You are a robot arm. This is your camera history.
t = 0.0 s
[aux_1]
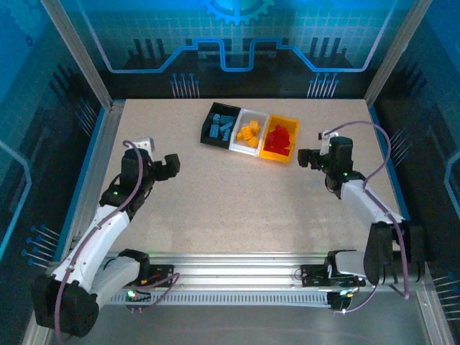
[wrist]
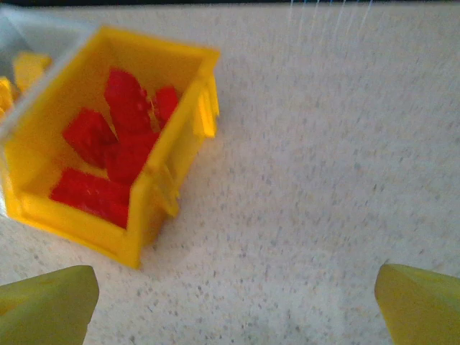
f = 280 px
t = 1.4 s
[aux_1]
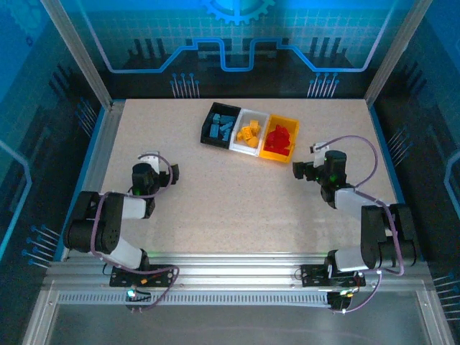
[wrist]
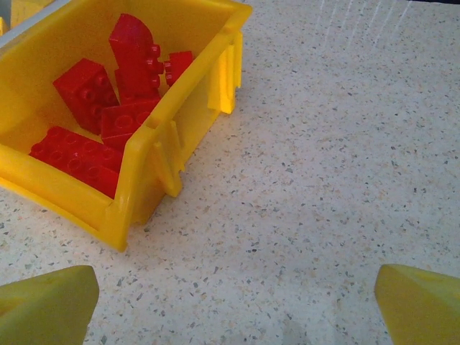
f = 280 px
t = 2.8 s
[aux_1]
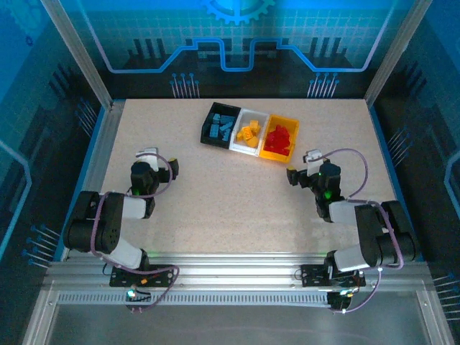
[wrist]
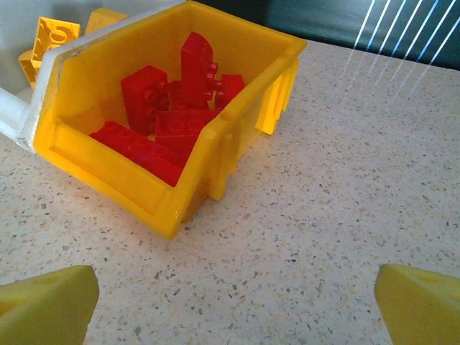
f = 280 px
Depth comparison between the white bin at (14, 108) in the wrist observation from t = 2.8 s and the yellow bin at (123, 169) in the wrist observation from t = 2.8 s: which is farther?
Of the white bin at (14, 108) in the wrist observation from t = 2.8 s and the yellow bin at (123, 169) in the wrist observation from t = 2.8 s, the one with the larger depth is the white bin.
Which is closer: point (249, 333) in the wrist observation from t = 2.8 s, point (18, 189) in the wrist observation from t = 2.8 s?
Weighing point (249, 333) in the wrist observation from t = 2.8 s against point (18, 189) in the wrist observation from t = 2.8 s for camera distance, the nearer is point (249, 333) in the wrist observation from t = 2.8 s.
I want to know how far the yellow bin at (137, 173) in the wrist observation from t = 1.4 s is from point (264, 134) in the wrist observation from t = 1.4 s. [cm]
The actual distance between the yellow bin at (137, 173) in the wrist observation from t = 1.4 s and point (264, 134) in the wrist observation from t = 1.4 s is close to 12.7 centimetres.
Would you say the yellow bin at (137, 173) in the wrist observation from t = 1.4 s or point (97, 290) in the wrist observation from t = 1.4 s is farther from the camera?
Of the yellow bin at (137, 173) in the wrist observation from t = 1.4 s and point (97, 290) in the wrist observation from t = 1.4 s, the one with the larger depth is the yellow bin at (137, 173) in the wrist observation from t = 1.4 s.
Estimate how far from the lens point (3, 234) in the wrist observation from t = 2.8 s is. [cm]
Looking through the camera, point (3, 234) in the wrist observation from t = 2.8 s is about 18.1 centimetres away.
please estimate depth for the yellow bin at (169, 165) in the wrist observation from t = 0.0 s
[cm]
The yellow bin at (169, 165) in the wrist observation from t = 0.0 s lies at roughly 20.1 centimetres from the camera.
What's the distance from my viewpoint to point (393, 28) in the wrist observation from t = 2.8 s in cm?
The range from the camera to point (393, 28) in the wrist observation from t = 2.8 s is 38.6 centimetres.
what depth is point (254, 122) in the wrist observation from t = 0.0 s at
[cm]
The distance between the lens and point (254, 122) in the wrist observation from t = 0.0 s is 29.3 centimetres.
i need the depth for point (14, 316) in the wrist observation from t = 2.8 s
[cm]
The distance between the lens and point (14, 316) in the wrist observation from t = 2.8 s is 6.2 centimetres.
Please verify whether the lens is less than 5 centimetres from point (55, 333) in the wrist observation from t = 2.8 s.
no
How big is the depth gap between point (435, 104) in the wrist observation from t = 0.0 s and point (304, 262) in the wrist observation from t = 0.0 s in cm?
The difference in camera distance, point (435, 104) in the wrist observation from t = 0.0 s minus point (304, 262) in the wrist observation from t = 0.0 s, is 6.8 centimetres.
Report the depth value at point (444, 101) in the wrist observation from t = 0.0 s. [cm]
The distance between the lens and point (444, 101) in the wrist observation from t = 0.0 s is 29.3 centimetres.
